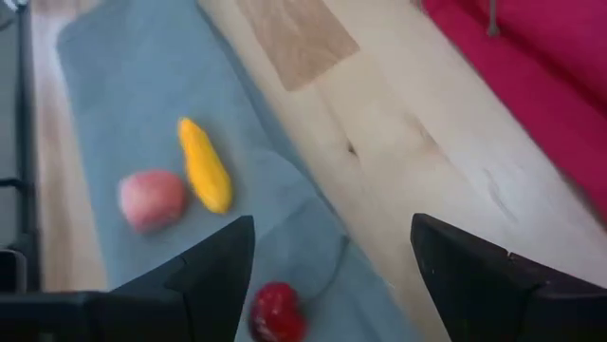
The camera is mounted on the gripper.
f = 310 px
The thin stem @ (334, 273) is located 2.5cm from the end effector's fingertips.
